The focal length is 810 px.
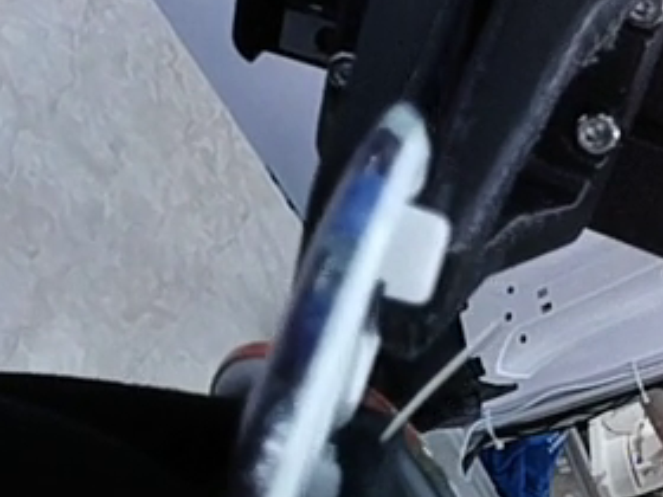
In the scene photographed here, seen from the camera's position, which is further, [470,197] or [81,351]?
[81,351]

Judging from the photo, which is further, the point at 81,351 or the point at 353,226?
the point at 81,351

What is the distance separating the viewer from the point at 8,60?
1.497 ft

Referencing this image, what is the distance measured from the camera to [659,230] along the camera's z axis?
0.459 feet

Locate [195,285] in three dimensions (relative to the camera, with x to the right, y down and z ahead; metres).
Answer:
(-0.091, 0.025, 0.551)

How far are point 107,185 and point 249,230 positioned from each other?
16.6 centimetres

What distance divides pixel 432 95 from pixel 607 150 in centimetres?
5.3

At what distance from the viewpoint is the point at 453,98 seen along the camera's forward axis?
7.5cm

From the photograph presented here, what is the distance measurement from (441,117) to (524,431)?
87.4cm

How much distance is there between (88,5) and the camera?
0.554 metres

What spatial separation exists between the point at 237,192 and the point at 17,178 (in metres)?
0.237

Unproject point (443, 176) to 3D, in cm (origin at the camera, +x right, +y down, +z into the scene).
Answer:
(0.9, -0.6, 6.9)

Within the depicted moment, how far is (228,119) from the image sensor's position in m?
0.681

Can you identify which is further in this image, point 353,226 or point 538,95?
point 538,95

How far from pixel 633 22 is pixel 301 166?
2.185ft

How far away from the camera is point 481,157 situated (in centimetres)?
7.1

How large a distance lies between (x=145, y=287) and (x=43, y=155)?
104 millimetres

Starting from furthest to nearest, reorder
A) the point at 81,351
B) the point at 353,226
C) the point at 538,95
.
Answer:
the point at 81,351 > the point at 538,95 > the point at 353,226

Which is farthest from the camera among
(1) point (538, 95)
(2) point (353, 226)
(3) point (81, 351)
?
(3) point (81, 351)

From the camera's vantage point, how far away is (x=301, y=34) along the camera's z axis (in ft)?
0.509

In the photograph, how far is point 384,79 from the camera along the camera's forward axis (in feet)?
0.248

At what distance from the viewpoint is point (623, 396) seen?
849 mm

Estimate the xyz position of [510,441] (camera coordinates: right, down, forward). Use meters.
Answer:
(0.206, 0.216, 0.914)
